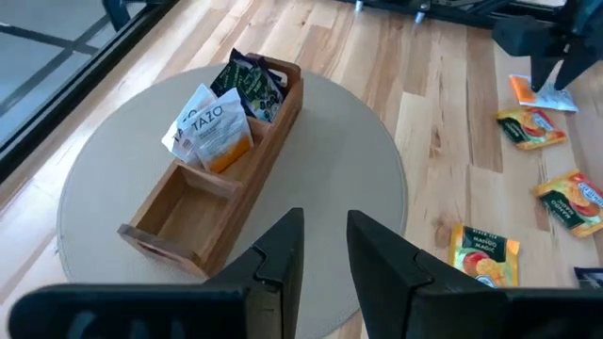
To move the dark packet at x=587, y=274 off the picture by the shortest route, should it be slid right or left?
Right.
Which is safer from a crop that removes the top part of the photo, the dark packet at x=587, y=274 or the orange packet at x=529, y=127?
The dark packet.
